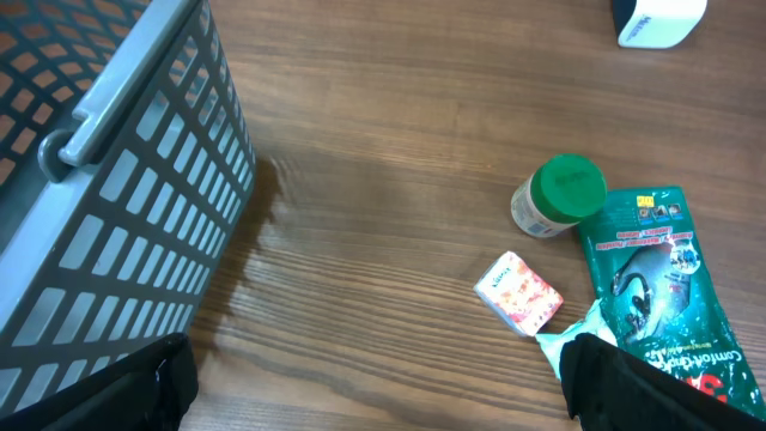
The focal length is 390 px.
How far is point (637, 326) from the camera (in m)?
0.40
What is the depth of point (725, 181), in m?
0.47
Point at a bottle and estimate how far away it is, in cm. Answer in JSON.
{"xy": [559, 196], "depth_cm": 36.7}
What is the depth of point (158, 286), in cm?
27.4
